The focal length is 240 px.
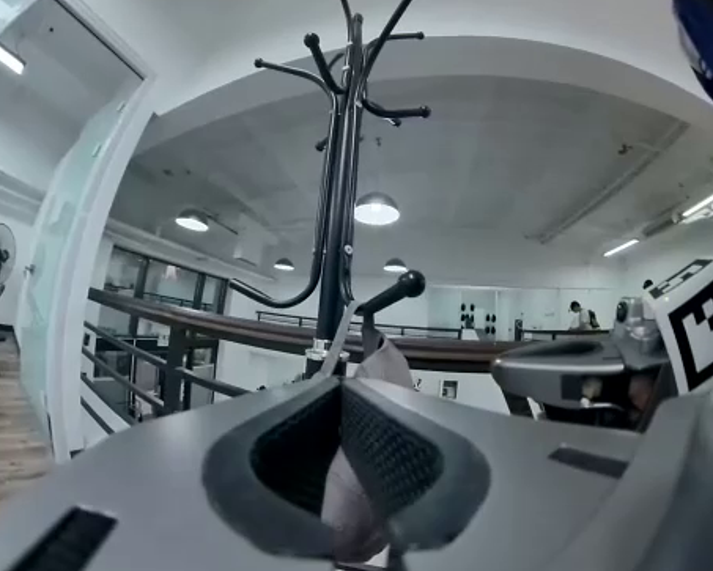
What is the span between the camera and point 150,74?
2.741 ft

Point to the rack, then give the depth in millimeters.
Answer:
(337, 209), 291 millimeters

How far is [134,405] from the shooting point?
329.7 centimetres

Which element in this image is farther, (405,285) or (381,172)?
(381,172)

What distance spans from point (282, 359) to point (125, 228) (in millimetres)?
4739

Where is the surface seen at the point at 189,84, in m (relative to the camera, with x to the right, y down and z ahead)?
(-1.029, -1.255, 0.972)

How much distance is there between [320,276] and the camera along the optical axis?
0.291 metres

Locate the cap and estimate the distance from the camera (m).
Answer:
[383, 362], 0.192 m

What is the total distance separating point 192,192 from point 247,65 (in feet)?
12.189

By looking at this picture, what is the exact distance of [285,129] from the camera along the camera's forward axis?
261.3 centimetres

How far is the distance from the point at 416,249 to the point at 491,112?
3439 mm

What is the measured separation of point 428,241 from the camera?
529.5cm

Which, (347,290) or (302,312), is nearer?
(347,290)

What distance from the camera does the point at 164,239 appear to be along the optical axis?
3344 millimetres

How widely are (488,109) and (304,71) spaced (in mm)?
2825

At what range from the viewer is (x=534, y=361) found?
0.165 meters

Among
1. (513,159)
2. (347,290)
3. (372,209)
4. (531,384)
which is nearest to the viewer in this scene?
(531,384)

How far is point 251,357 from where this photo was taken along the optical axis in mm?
5721

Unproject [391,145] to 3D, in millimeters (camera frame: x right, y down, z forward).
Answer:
(476, -1804, 2772)
